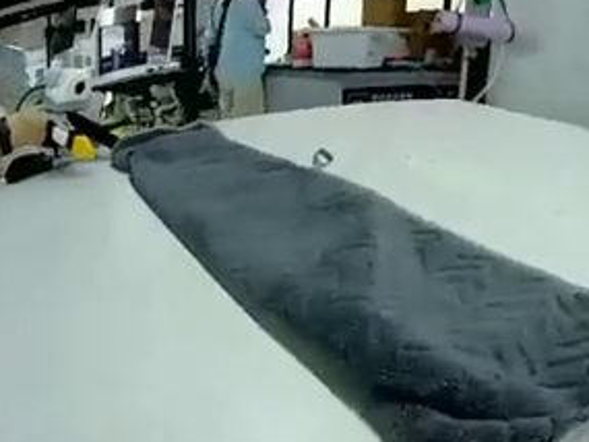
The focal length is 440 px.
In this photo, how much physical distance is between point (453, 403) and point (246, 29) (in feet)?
9.761

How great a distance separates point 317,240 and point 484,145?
462 millimetres

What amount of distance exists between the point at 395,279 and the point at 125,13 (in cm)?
787.5

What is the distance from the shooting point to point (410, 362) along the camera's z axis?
171 mm

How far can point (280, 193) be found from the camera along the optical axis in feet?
1.339

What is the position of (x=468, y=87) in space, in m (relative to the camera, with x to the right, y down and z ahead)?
(1.118, -0.924, 2.685)

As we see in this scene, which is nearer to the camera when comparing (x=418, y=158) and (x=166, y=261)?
(x=166, y=261)

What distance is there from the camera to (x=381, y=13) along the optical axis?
280.1cm

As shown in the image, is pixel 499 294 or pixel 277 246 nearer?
pixel 499 294

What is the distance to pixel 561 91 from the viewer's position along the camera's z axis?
7.460 feet

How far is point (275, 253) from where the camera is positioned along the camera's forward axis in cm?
29.3

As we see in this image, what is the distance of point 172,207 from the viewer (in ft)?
1.346

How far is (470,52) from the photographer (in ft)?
7.849

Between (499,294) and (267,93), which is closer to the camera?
(499,294)

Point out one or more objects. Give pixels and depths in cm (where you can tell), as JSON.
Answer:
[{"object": "long grey textured towel", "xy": [387, 302], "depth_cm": 22.0}, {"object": "white desk", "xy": [36, 385]}]

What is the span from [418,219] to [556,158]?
0.423m

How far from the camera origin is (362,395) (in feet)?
0.615

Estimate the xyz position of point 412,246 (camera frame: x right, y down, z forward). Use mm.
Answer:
(78, 17, 281)
